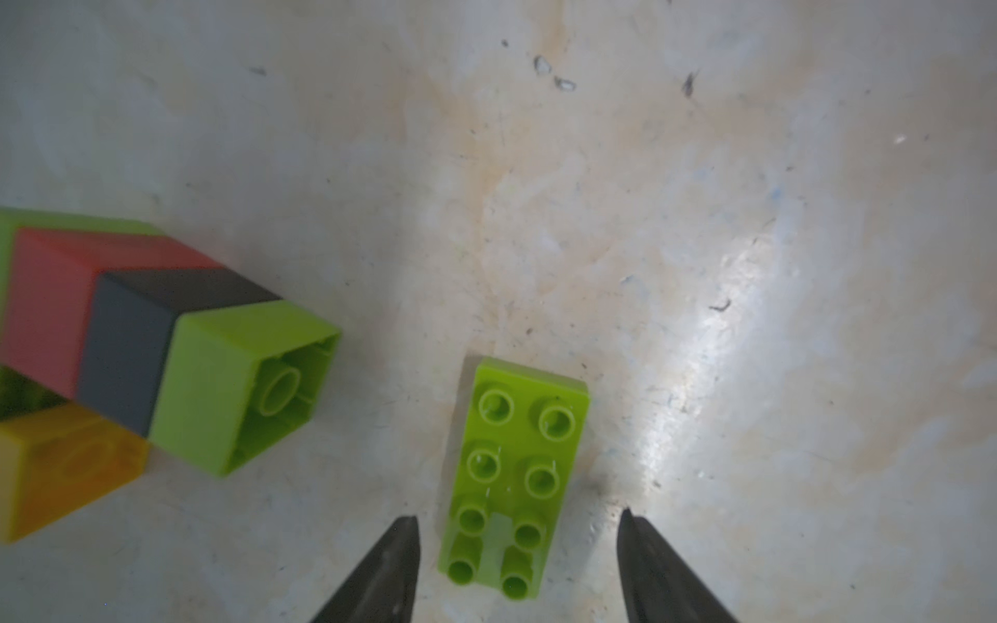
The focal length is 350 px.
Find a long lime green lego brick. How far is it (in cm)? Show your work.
Pixel: (527, 409)
Opposite edges: (482, 584), (537, 370)
Span in pixels = sqrt((537 - 482)**2 + (584 - 370)**2) = 221 px
Real span ~ 6.1 cm
Depth = focal length * real span / span in pixels = 350 * 6.1 / 221 = 9.7 cm
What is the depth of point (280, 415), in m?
0.097
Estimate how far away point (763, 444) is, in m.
0.098
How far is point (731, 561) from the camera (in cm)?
10.4
